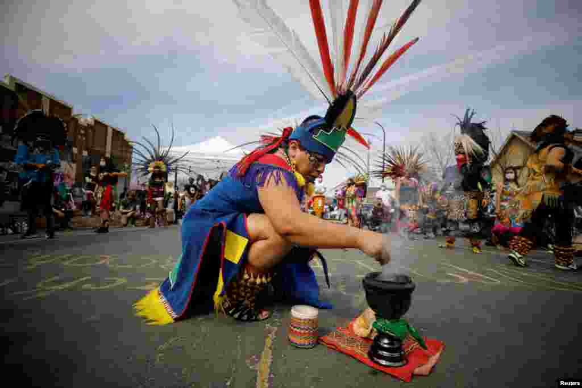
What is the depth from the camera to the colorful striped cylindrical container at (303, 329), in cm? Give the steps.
Edge pixels: (303, 305), (303, 348)
Real size parallel to the image plane ≈ 24.7 cm
Size in pixels = 348 - 305 = 43 px
Focal length ≈ 270 px
Depth = focal length × real size / size in pixels = 270 × 24.7 / 43 = 155.1 cm
